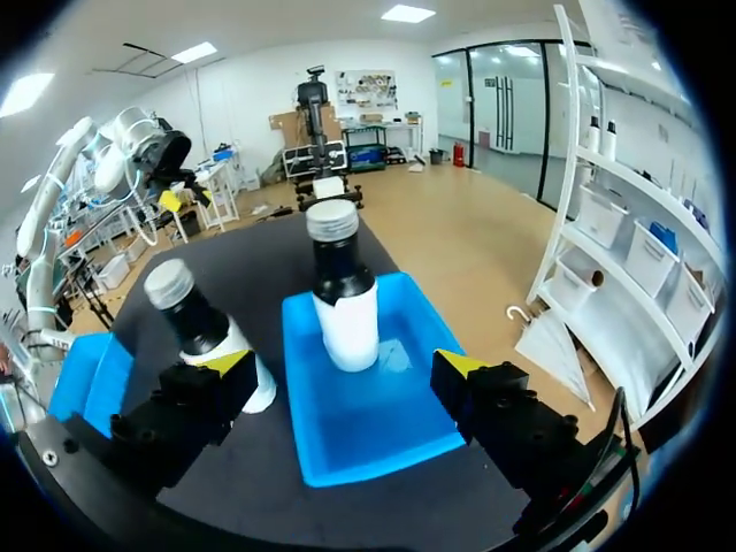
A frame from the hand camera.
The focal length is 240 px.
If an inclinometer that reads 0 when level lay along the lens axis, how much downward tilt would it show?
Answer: 39 deg
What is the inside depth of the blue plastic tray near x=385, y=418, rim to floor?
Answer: 7.1 cm
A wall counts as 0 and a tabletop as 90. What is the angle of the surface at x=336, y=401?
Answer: 89 deg
